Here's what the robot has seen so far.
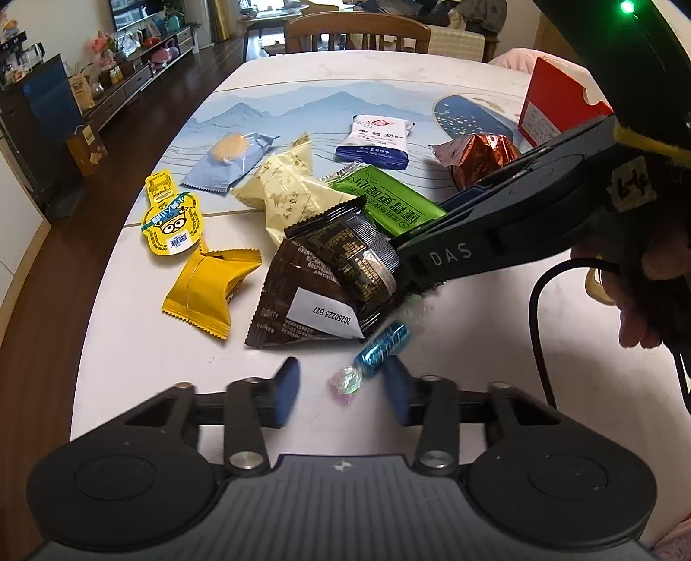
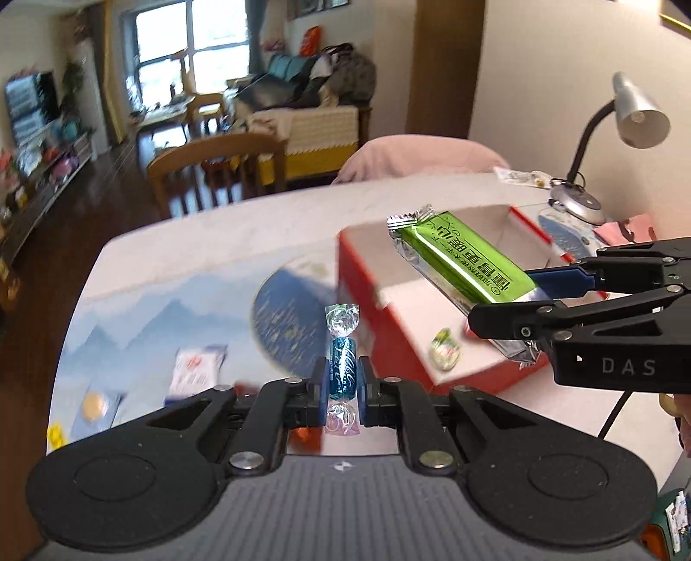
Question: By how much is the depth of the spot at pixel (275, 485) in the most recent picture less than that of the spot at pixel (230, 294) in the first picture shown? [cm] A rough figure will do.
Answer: 14

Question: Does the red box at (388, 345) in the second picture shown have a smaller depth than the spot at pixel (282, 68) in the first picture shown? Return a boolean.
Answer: True

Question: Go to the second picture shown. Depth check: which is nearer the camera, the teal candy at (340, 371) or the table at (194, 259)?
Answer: teal candy

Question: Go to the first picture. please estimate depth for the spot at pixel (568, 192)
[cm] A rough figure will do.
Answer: 7

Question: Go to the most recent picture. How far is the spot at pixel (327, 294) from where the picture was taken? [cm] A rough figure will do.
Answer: 44

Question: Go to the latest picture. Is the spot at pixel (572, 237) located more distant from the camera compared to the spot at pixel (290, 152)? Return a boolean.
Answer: False

